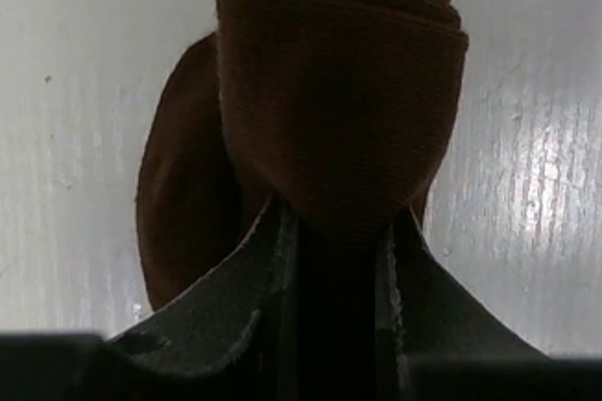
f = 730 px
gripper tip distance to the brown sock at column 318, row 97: 1.4 inches.
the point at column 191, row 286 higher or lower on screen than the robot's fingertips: Lower.
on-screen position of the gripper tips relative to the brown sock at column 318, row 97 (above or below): Below.
